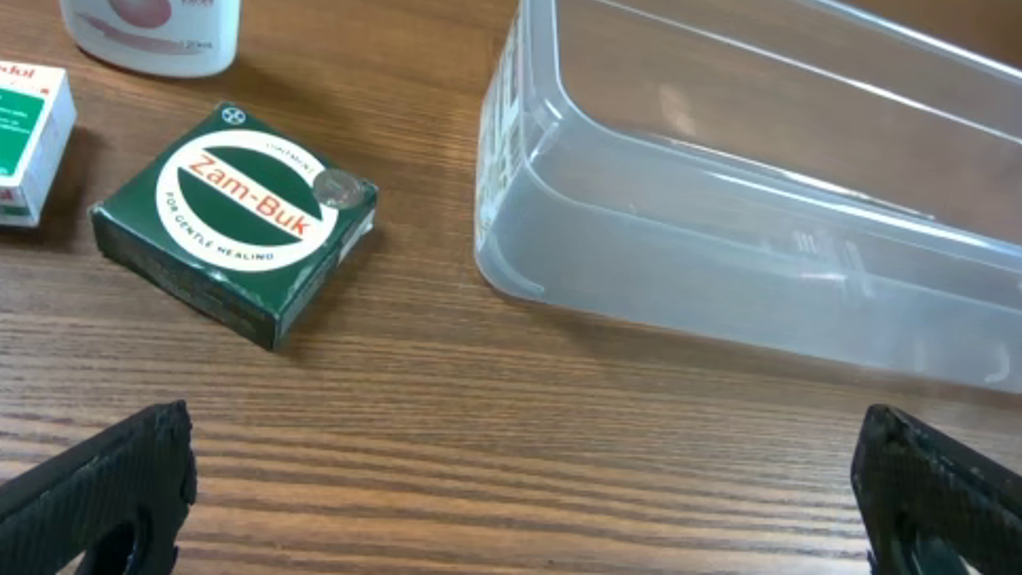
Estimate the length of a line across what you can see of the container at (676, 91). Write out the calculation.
True size ≈ 15.3 cm
Edges: (808, 354), (891, 23)
Size in the image = √((891 − 808)² + (354 − 23)²) = 341 px
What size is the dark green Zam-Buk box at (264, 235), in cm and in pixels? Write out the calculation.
True size ≈ 6.6 cm
Edges: (148, 167), (331, 274)
Size in the image = √((331 − 148)² + (274 − 167)²) = 212 px
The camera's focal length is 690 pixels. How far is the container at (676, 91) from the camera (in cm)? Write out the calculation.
Distance = focal length × true size / size in the image = 690 × 15.3 / 341 = 31.0 cm
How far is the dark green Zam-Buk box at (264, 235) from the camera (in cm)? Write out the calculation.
Distance = focal length × true size / size in the image = 690 × 6.6 / 212 = 21.5 cm
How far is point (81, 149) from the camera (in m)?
0.241
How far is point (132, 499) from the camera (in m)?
0.081
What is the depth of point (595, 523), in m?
0.224
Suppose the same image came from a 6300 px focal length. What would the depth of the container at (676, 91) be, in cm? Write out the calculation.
Distance = focal length × true size / size in the image = 6300 × 15.3 / 341 = 282.7 cm
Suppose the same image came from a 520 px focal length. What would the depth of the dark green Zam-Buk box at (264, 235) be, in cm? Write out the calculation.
Distance = focal length × true size / size in the image = 520 × 6.6 / 212 = 16.2 cm
